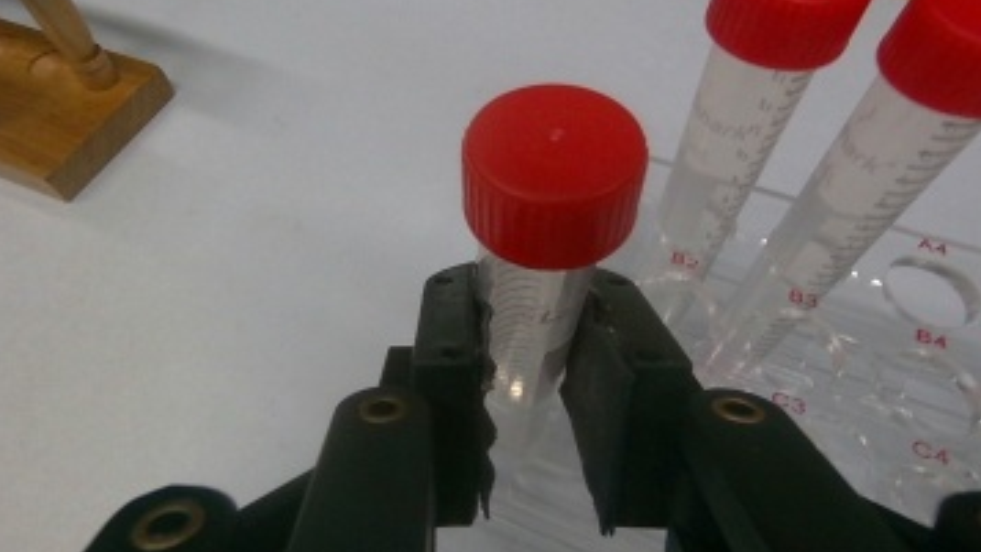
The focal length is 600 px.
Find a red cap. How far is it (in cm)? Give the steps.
Position in the image: (553, 141)
Opposite edges: (555, 86), (555, 267)
Size in the image = 267 - 86 = 181 px
Physical size ≈ 1.9 cm
Distance from the camera = focal length · physical size / size in the image = 600 · 1.9 / 181 = 6.3 cm
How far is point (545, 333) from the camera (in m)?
0.084
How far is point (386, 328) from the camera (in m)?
0.199
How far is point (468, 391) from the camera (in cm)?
7.5
